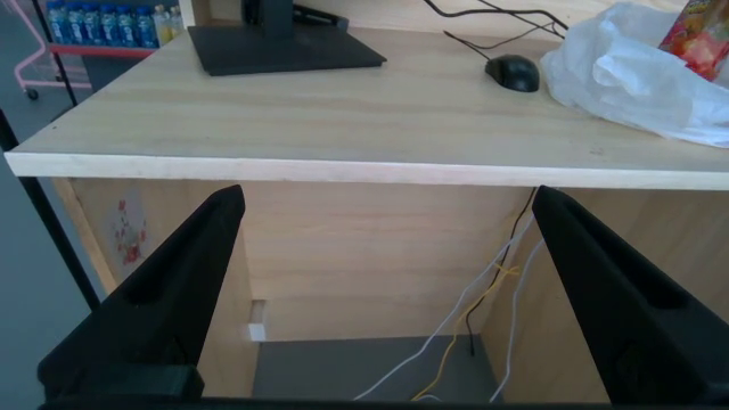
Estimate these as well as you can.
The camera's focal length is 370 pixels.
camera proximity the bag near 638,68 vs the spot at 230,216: The spot at 230,216
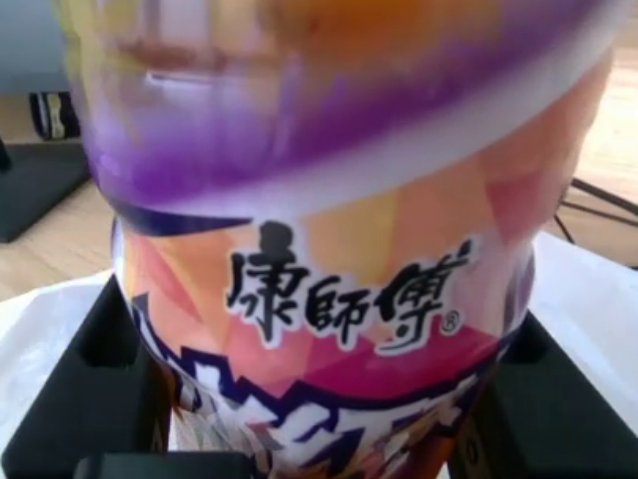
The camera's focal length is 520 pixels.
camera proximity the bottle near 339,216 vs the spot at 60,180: The bottle near 339,216
